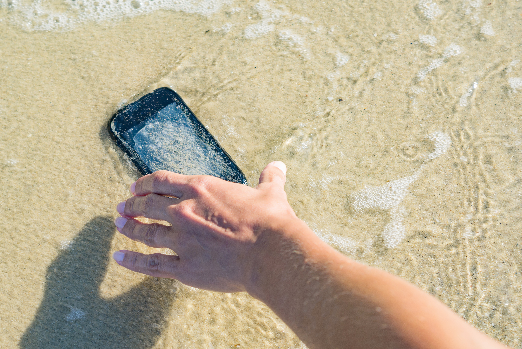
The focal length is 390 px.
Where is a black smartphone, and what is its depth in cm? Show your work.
Position in the image: (170, 138)
Endpoints: (117, 111), (245, 177)
Span in the image = sqrt((245 - 117)^2 + (177 - 111)^2) = 144 px
True span ≈ 12.6 cm
Depth = focal length * true span / span in the image = 390 * 12.6 / 144 = 34.1 cm
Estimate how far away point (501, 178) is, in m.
0.351
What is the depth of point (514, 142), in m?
0.361
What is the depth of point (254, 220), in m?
0.246
